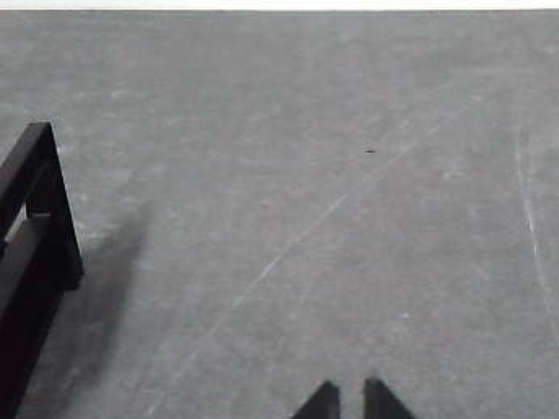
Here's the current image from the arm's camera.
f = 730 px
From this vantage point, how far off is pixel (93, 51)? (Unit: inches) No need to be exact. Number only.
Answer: 24
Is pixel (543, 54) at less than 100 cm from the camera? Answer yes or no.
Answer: yes
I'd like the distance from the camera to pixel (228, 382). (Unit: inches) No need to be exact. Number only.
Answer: 11
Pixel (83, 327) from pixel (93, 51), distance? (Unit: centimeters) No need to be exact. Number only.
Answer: 34
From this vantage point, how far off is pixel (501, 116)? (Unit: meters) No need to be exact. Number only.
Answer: 0.49
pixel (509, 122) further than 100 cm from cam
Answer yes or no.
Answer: no
